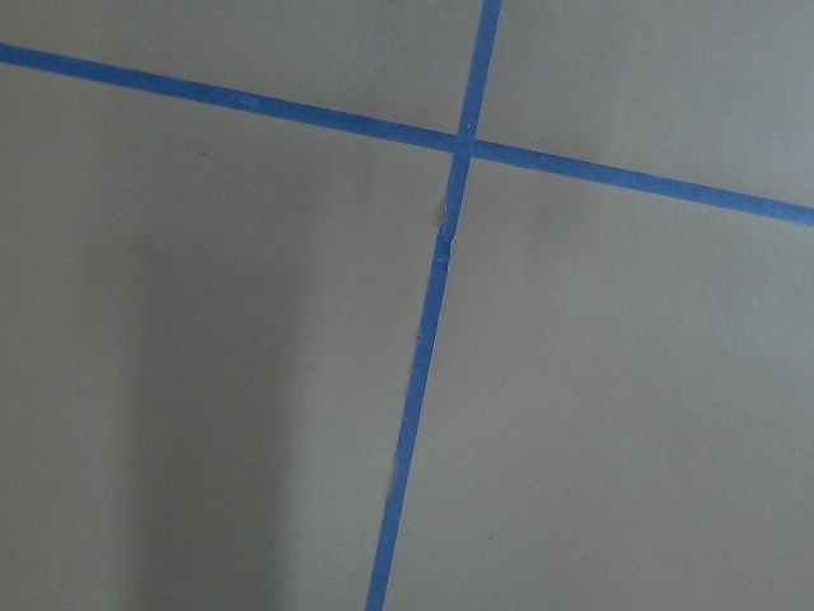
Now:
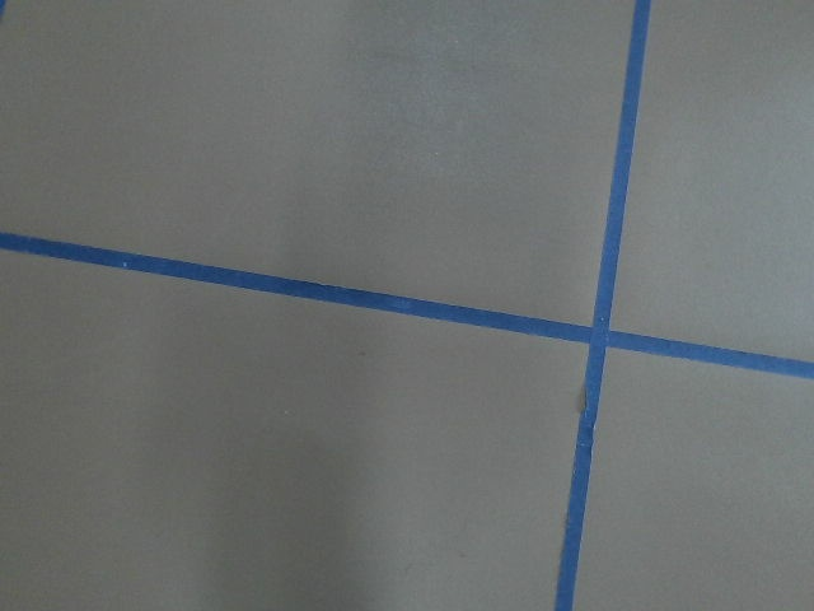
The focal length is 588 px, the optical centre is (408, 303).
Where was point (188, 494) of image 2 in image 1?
[19, 298]
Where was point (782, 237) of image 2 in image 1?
[672, 44]
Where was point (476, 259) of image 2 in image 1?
[332, 53]
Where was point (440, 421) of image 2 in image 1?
[289, 231]
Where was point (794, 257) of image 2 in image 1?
[681, 67]
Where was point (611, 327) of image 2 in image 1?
[477, 136]
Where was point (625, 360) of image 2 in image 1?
[489, 172]
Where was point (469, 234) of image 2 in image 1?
[326, 24]
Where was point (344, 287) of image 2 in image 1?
[183, 78]
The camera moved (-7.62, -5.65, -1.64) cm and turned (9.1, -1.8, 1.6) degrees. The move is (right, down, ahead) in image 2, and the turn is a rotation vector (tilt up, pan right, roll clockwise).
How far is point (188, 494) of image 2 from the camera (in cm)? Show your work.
Match in image 1: (19, 298)
Lens distortion: small
Corrected for the turn = (19, 298) rotated by (-9.1, 1.8, -1.6) degrees = (42, 402)
Parallax in x = 42 - 188 = -146 px
Pixels from centre = 42 - 408 = -366 px
Depth = (focal length * move right - pixels from centre * move ahead) / parallax = (588 * (-7.62) - (-366) * (-1.64)) / (-146) = (-4480.56 - 600.24) / (-146) = -5080.8 / (-146) = 34.8 cm
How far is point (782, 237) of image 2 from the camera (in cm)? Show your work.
Match in image 1: (672, 44)
Lens distortion: small
Corrected for the turn = (672, 44) rotated by (-9.1, 1.8, -1.6) degrees = (673, 139)
Parallax in x = 673 - 782 = -109 px
Pixels from centre = 673 - 408 = 265 px
Depth = (focal length * move right - pixels from centre * move ahead) / parallax = (588 * (-7.62) - 265 * (-1.64)) / (-109) = (-4480.56 - (-434.6)) / (-109) = -4045.96 / (-109) = 37.1 cm
